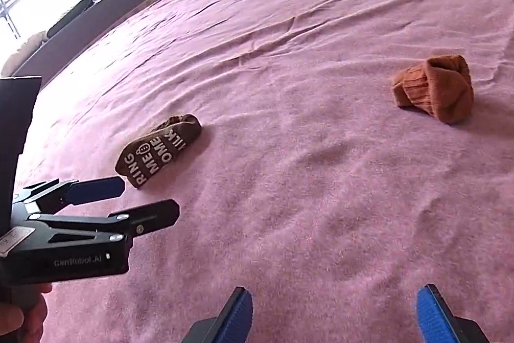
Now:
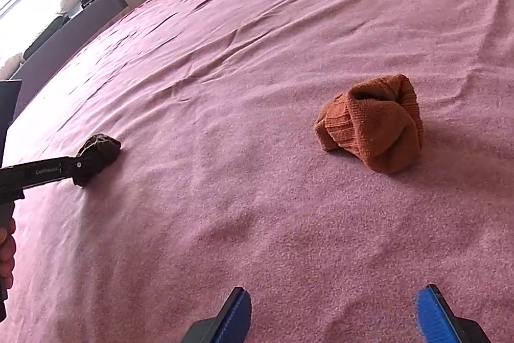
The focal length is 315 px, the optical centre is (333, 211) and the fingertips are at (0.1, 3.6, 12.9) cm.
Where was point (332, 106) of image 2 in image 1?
[408, 73]
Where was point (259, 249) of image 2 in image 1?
[355, 167]
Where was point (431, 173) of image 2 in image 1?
[477, 125]
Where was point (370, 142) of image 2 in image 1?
[442, 96]
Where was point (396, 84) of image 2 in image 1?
[457, 60]
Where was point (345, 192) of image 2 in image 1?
[418, 133]
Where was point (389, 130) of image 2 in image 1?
[453, 90]
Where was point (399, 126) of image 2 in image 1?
[459, 88]
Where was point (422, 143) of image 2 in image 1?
[472, 104]
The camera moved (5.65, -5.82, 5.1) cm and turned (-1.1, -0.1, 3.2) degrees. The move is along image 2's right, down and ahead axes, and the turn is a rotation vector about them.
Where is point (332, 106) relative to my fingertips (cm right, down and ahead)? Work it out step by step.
In image 1: (408, 73)
Lens distortion: too large to triangulate
Depth ≈ 18.5 cm
Right of the camera ≈ 0.0 cm
Down from the camera ≈ -6.4 cm
From the fingertips = (right, down, depth) - fingertips = (0.0, -6.4, 18.5) - (0.1, 3.6, 12.9) = (-0.1, -10.0, 5.6) cm
Is that point where the fingertips would close? no
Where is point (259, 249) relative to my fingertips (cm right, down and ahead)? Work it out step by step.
In image 1: (355, 167)
Lens distortion: small
Without the rotation = (355, 167) rotated by (1.1, 0.1, -3.2) degrees = (353, 160)
Shift in x = 353 - 259 = 94 px
Pixels from centre = 353 - 333 = 20 px
Depth = (focal length * move right - pixels from centre * move ahead) / shift = (315 * 5.65 - 20 * 5.1) / 94 = (1779.75 - 102) / 94 = 1677.75 / 94 = 17.8 cm
Right of the camera = (x - centre x) * depth / focal length = (259 - 333) * 17.8 / 315 = -4.2 cm
Down from the camera = (y - centre y) * depth / focal length = (249 - 211) * 17.8 / 315 = 2.1 cm
From the fingertips = (right, down, depth) - fingertips = (-4.2, 2.1, 17.8) - (0.1, 3.6, 12.9) = (-4.3, -1.5, 4.9) cm
Is that point where the fingertips would close? no
